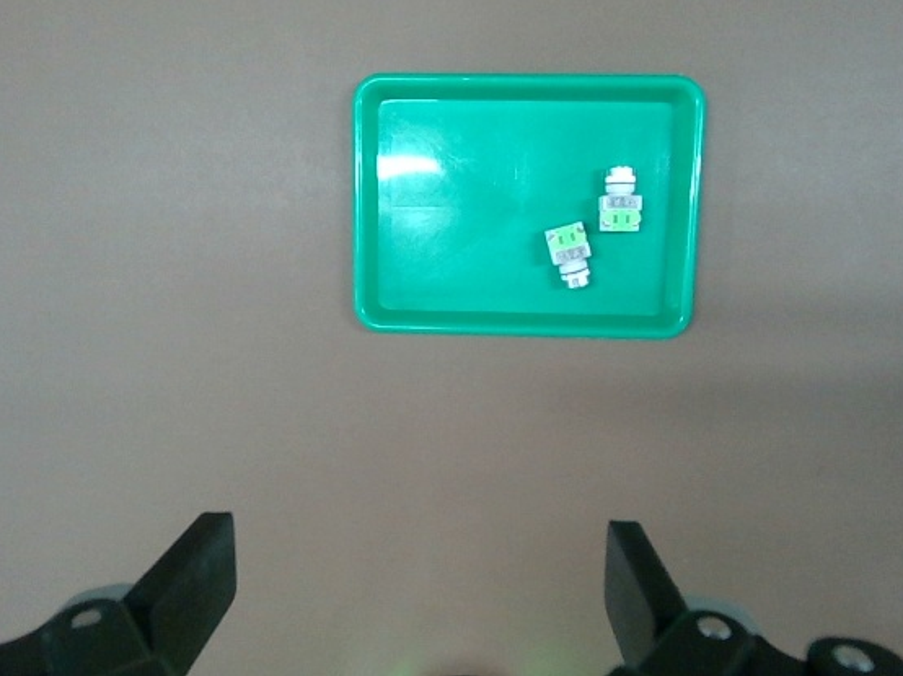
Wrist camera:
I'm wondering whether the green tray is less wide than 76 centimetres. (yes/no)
Yes.
